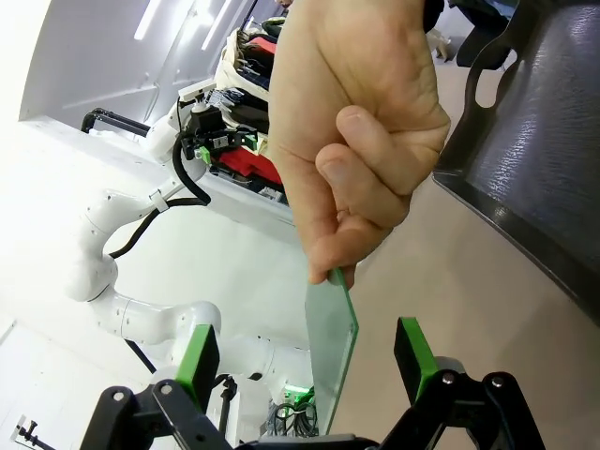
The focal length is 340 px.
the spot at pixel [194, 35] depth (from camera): 378.5 centimetres
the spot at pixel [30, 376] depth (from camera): 200.5 centimetres
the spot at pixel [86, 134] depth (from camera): 176.1 centimetres
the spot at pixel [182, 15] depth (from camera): 312.5 centimetres
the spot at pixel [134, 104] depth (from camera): 319.6 centimetres
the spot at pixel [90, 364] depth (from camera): 242.9 centimetres
